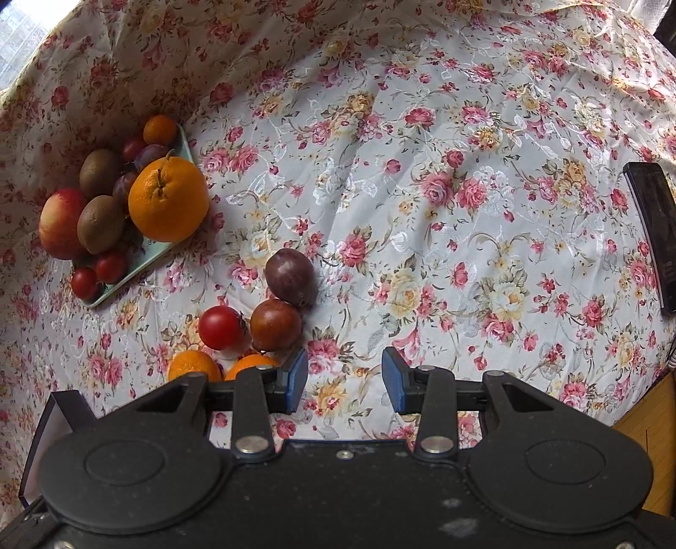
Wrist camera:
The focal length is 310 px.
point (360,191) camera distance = 9.4 in.
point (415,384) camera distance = 3.7 in.
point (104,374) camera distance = 9.1 in.
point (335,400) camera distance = 8.3 in.
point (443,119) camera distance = 9.6 in.
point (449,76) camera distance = 10.0 in.
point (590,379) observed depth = 7.6 in.
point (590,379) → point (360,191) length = 9.7 in.
